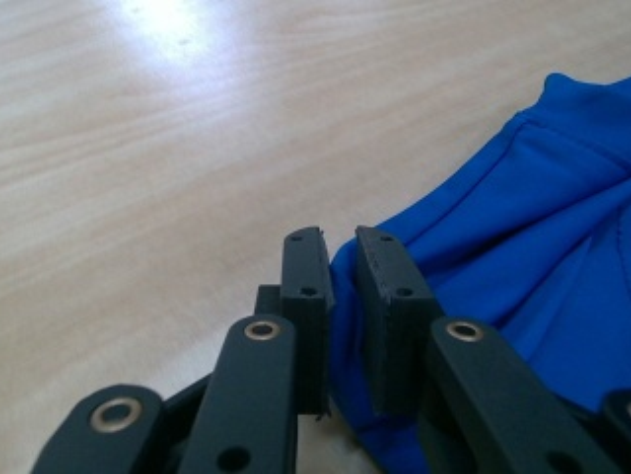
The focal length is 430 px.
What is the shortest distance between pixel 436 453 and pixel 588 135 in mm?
103

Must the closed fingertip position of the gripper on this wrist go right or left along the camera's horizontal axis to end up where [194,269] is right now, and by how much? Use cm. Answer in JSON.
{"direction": "left", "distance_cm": 4.1}

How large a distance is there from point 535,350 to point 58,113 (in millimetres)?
174

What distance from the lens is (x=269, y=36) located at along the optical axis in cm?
18.0

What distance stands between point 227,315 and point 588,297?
86 mm

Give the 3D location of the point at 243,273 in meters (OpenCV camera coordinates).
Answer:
(-0.020, 0.010, 0.120)

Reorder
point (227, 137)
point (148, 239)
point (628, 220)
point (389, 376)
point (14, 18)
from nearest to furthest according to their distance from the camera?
point (389, 376) < point (628, 220) < point (148, 239) < point (227, 137) < point (14, 18)

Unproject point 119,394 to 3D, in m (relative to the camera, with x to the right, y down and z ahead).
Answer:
(-0.028, 0.022, 0.060)

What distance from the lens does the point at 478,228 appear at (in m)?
0.107

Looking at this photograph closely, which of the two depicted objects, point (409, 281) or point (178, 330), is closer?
point (409, 281)

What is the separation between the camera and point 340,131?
0.149 metres

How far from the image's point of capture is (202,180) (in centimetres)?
13.9

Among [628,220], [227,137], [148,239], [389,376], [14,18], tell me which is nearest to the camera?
[389,376]

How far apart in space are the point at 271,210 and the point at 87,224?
0.058 metres

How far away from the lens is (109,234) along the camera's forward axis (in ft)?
0.423

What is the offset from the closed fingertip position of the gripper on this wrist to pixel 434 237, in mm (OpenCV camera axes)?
(24, -7, -7)

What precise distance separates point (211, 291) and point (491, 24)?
6.18 inches

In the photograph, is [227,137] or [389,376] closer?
[389,376]

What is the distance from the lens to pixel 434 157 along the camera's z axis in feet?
0.463

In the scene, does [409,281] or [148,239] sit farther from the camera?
[148,239]

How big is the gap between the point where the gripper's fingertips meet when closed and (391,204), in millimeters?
30

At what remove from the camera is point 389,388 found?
0.255 ft

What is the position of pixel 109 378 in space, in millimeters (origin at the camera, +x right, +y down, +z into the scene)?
(-52, 36, 106)

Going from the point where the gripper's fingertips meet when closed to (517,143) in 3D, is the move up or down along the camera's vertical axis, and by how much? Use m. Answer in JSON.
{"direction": "up", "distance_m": 0.036}

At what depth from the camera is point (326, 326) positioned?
0.252 ft

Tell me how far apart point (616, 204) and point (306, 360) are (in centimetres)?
8.9

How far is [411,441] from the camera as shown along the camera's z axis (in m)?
0.079
